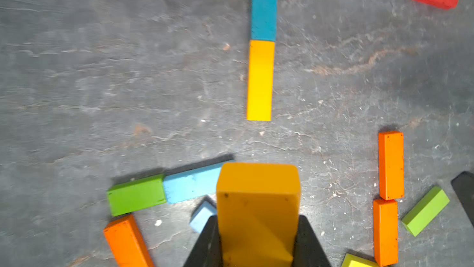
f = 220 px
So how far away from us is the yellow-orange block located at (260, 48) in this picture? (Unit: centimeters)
approximately 25.7 cm
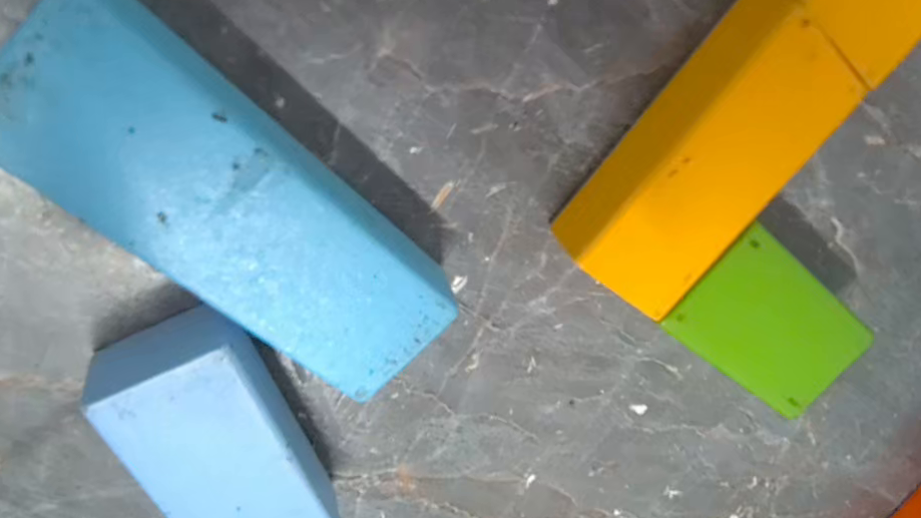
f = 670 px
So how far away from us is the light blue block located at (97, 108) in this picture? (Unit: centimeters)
approximately 9.9 cm
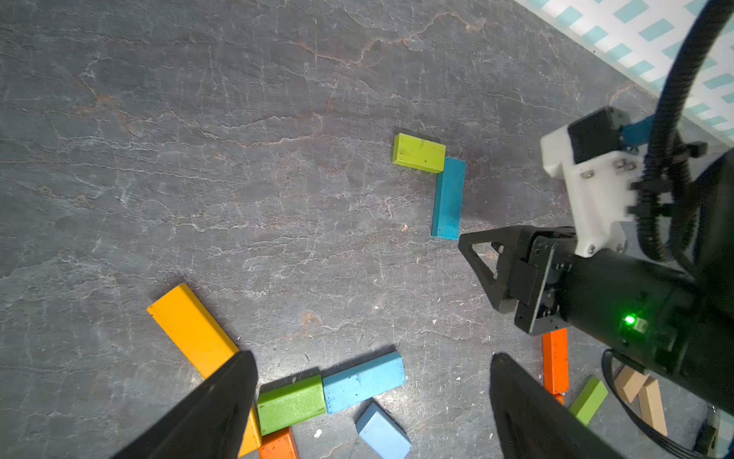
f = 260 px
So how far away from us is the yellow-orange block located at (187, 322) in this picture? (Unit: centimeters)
approximately 22.2 cm
